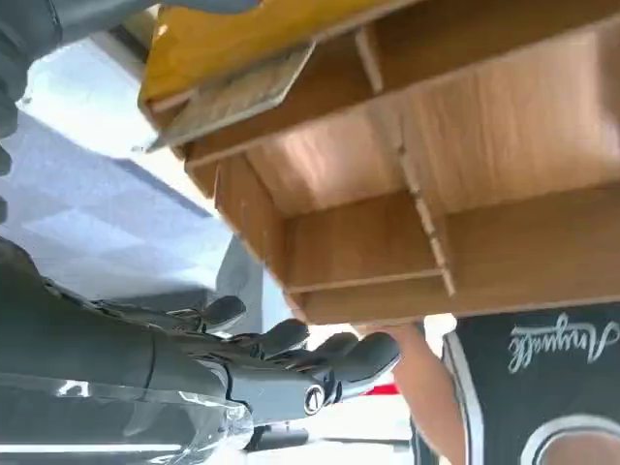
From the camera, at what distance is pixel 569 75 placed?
0.185m

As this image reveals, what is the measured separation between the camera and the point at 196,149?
7.67 inches

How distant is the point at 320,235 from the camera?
0.258 metres

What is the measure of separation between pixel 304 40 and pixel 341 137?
0.084 m

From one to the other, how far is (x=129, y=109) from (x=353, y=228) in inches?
5.73

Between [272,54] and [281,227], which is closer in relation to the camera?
[272,54]

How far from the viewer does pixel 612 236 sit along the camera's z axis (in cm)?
20.7

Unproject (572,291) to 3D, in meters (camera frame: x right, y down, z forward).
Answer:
(0.124, 0.028, 0.204)

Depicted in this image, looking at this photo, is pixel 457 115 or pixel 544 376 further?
pixel 544 376

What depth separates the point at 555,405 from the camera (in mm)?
666

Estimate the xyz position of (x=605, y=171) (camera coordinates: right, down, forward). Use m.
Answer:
(0.147, -0.030, 0.215)

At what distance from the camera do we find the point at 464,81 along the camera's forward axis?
193 millimetres

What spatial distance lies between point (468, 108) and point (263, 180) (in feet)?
0.391

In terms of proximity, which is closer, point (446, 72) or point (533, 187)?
point (446, 72)

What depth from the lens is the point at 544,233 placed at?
0.221 metres

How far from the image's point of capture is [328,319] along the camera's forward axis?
25.8cm
